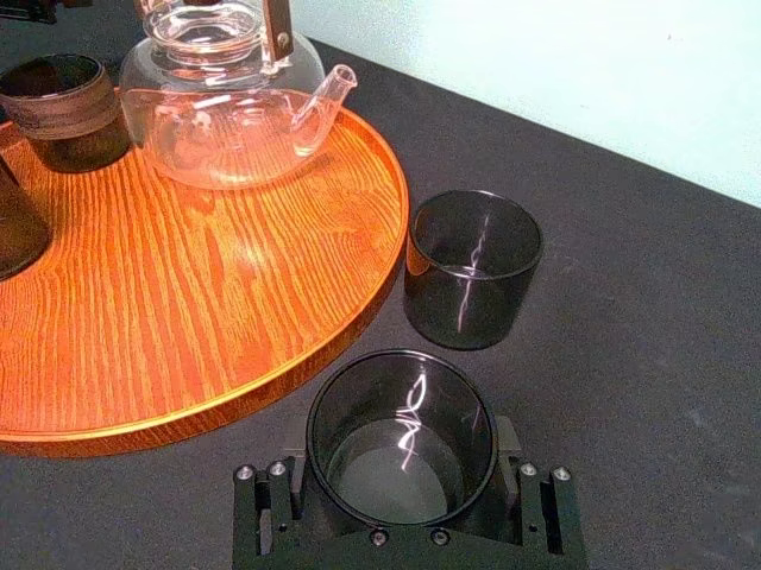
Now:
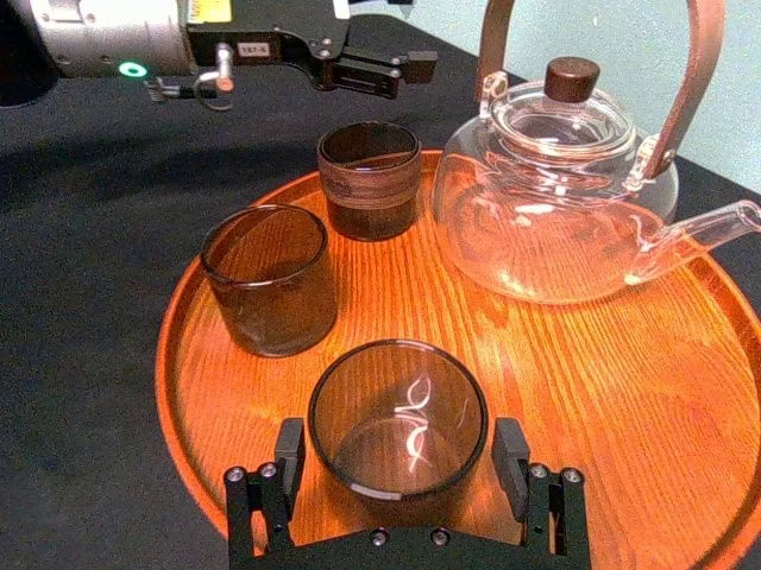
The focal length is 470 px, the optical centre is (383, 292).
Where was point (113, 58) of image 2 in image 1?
out of view
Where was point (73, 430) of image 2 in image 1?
out of view
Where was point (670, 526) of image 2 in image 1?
[329, 314]
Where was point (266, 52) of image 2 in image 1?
out of view
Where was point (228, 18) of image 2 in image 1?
out of view
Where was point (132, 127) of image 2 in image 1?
out of view
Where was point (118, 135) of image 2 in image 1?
out of view
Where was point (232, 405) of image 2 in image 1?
out of view
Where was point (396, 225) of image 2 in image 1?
[109, 151]
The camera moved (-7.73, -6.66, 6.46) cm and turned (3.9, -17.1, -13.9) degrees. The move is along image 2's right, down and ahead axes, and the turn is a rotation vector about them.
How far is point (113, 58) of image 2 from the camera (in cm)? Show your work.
Same point in image 1: out of view, so can't triangulate
Estimated depth ≈ 27.7 cm
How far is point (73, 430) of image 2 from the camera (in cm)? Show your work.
Same point in image 1: out of view, so can't triangulate
Estimated depth ≈ 24.2 cm
